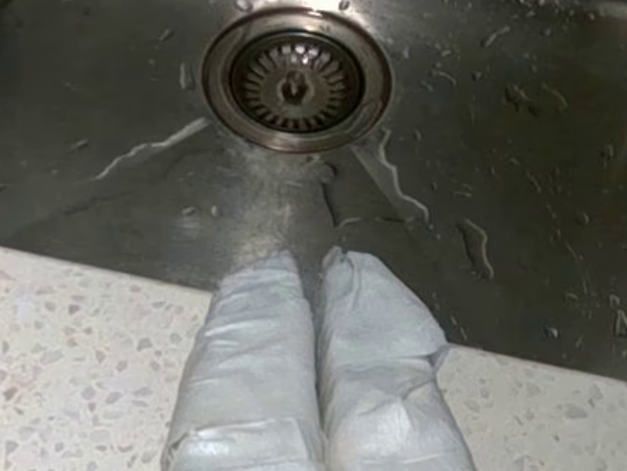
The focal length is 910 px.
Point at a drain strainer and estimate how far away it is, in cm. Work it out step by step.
Position in the image: (297, 67)
Edge pixels: (204, 81), (386, 81)
Apparent span = 386 - 204 = 182 px
True span ≈ 12.2 cm
Distance = focal length · true span / apparent span = 910 · 12.2 / 182 = 61.0 cm
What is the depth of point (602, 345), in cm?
51.4
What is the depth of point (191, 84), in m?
0.61
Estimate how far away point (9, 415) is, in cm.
25.0
